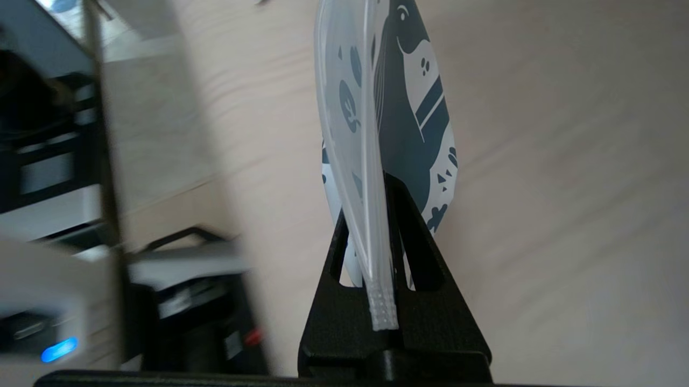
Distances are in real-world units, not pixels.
> So how far is the spot at pixel (487,91) from the spot at pixel (596,84)? Use a full sentence.
Between the spot at pixel (487,91) and the spot at pixel (596,84), the distance is 7.1 cm.
> So how far is the spot at pixel (462,30) from the spot at pixel (450,71)? Use a full sentence.
Between the spot at pixel (462,30) and the spot at pixel (450,71), the distance is 4.3 cm.
> So how far is the spot at pixel (634,275) from the spot at pixel (103,140)? Use a full sentence.
Between the spot at pixel (634,275) and the spot at pixel (103,140), the distance is 59.5 cm.
